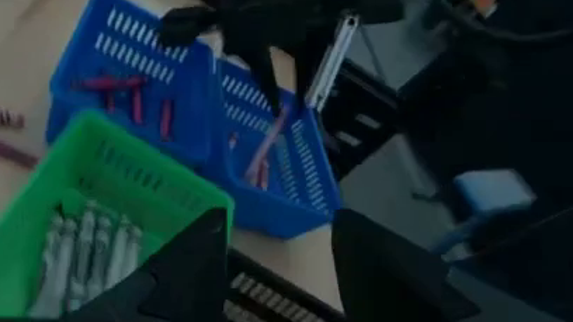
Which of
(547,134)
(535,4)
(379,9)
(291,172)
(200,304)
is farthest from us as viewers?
(535,4)

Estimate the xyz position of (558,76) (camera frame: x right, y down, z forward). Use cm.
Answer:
(116.8, -36.6, 207.2)

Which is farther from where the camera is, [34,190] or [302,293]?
[302,293]

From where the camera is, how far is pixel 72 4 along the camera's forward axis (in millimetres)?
417

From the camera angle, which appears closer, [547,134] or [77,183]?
[77,183]

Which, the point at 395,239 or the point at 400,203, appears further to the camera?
the point at 400,203

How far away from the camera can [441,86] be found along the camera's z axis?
78.2 cm

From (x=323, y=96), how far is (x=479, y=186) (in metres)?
0.559

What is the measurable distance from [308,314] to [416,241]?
2.227 metres

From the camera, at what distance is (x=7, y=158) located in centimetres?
27.3

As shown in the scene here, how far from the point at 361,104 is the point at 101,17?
0.457 metres

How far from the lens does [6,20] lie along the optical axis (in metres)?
0.348

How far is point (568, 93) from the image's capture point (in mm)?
2035

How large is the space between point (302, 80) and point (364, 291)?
57.8 cm

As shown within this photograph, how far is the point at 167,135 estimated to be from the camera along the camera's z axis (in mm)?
372

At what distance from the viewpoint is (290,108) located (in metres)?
0.461

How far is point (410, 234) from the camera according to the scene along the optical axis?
2.408 metres

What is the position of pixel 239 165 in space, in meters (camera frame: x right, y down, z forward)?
(-0.045, 0.004, 0.423)

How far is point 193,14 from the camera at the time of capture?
0.342 m

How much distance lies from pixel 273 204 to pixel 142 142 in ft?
0.356

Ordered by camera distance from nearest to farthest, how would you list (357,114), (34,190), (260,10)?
(34,190)
(260,10)
(357,114)

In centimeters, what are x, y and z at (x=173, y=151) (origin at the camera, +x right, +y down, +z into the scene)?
(-7.5, -0.6, 29.5)

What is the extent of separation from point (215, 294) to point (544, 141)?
7.598ft
